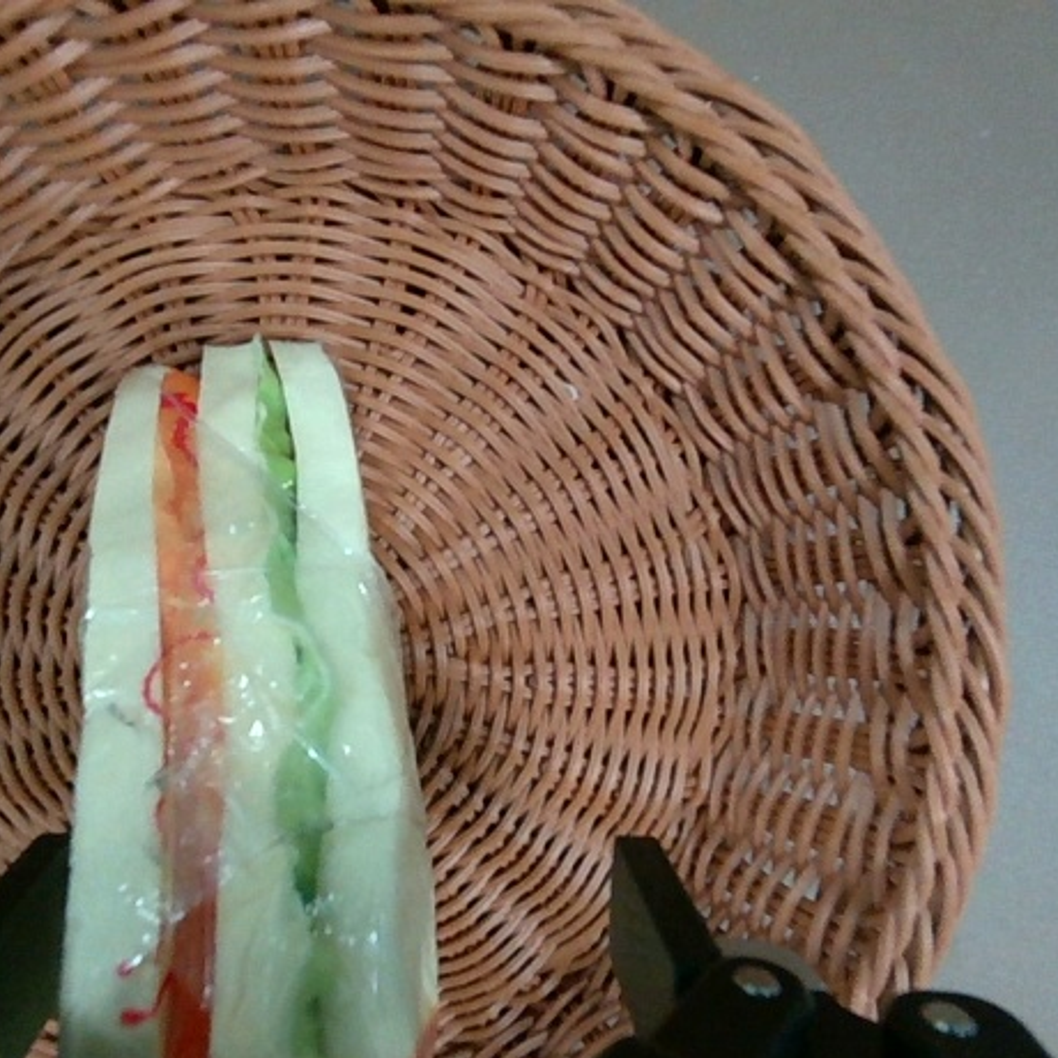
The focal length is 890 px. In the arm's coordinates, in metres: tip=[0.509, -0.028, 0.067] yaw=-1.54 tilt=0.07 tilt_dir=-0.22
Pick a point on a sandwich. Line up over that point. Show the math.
Sandwich: at (244, 760)
Going straight down, the gripper lands at: (356, 849)
Error right in the image ≈ -0.015 m
Error up in the image ≈ 0.025 m
Image right, in the arm's axes = (cos(yaw), sin(yaw)) = (cos(-1.54), sin(-1.54)) = (0.031, -1.000)
Image up, in the arm's axes = (-sin(yaw), cos(yaw)) = (1.000, 0.031)
Move = error right × image right + error up × image up = -0.015 × (0.031, -1.000) + 0.025 × (1.000, 0.031) = (0.025, 0.016) m
Goal = tip + move = (0.509, -0.028) + (0.025, 0.016) = (0.534, -0.012) m
Distance to move = √(0.025² + 0.016²) = 0.030 m
Already lined up (within 0.02 m)? 0.030 ≥ 0.02, so no
